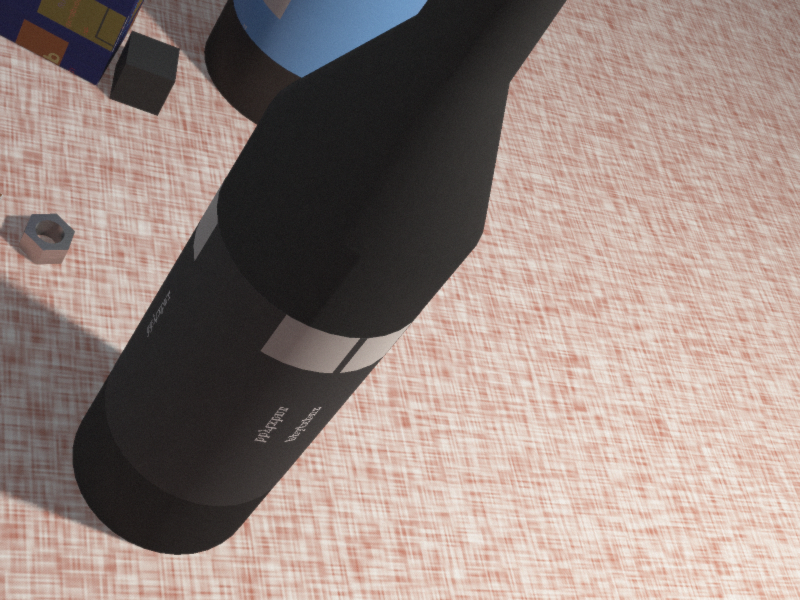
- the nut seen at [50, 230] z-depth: 563mm
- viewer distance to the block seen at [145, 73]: 622mm
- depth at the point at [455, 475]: 597mm
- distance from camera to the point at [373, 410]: 597mm
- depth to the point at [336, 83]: 372mm
